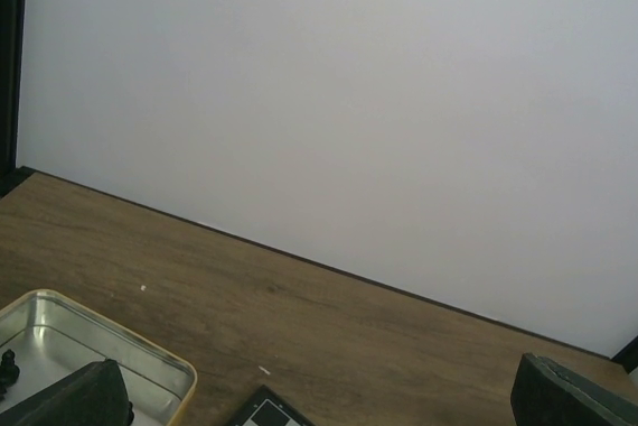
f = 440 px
How far do the arm's fingertips sit from the pawn at <6, 373>?
A: 41.3cm
B: 69.2cm
C: 24.7cm
D: 115.7cm
A: 41.3cm

